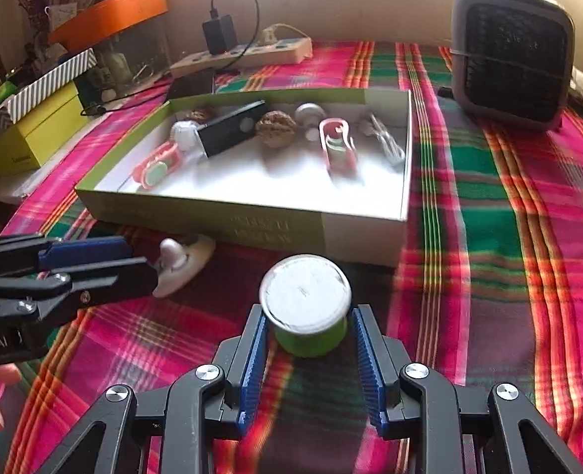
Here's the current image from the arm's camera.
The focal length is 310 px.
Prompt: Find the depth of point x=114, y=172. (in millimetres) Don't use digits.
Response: Two hundred forty millimetres.

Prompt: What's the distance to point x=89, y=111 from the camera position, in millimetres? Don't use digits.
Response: Four hundred eighty millimetres.

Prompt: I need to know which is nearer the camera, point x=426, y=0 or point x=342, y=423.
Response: Point x=342, y=423.

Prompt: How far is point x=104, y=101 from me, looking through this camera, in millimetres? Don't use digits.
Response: Five hundred eighteen millimetres.

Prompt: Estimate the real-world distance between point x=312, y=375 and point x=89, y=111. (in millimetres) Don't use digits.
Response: Six hundred twenty-nine millimetres.

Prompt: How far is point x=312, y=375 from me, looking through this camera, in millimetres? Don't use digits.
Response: One hundred twenty-three millimetres.

